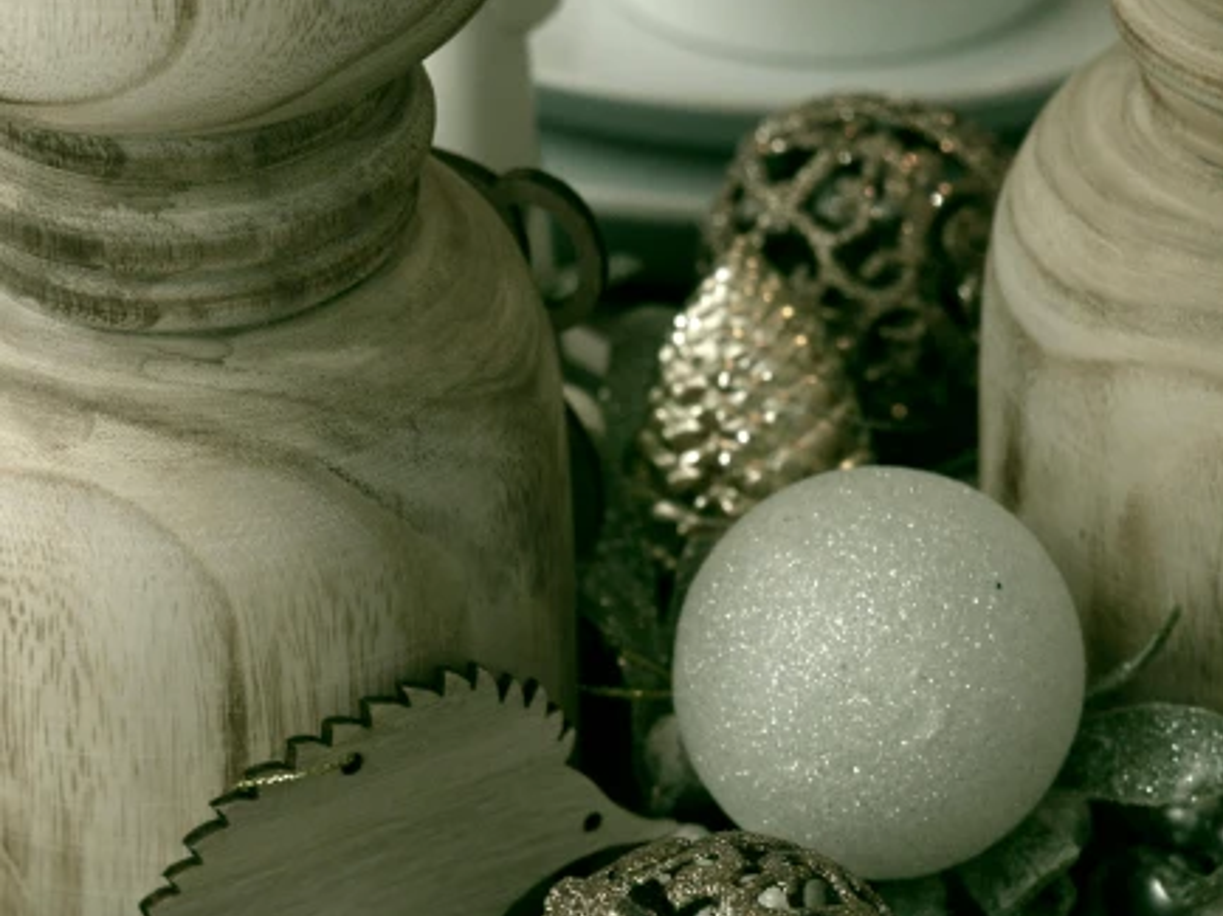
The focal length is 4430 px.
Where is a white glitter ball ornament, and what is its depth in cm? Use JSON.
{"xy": [880, 669], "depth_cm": 76.8}
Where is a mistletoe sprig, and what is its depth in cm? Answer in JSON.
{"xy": [1108, 906], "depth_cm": 82.1}
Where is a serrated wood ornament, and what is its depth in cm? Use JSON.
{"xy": [348, 880], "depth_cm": 77.3}
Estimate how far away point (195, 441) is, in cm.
75.6
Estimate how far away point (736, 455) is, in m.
0.871
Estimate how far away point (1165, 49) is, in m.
0.798
